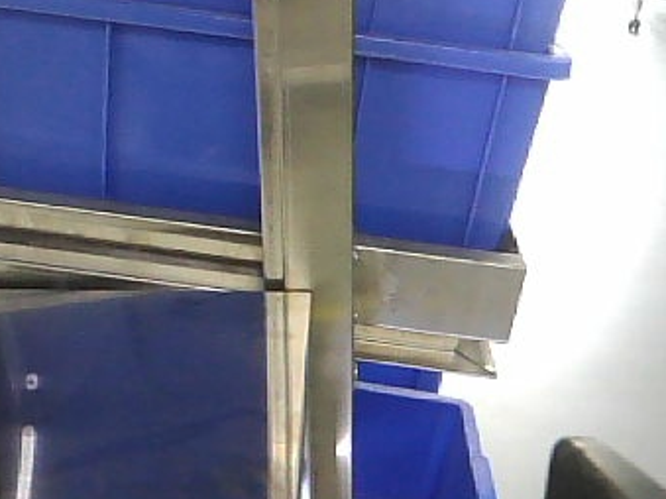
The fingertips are 250 mm off the table.
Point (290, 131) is 127 mm above the table.
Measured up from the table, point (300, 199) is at 76 mm.
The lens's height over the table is 330 mm.
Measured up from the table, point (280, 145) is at 116 mm.
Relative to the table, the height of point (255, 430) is 0 mm.
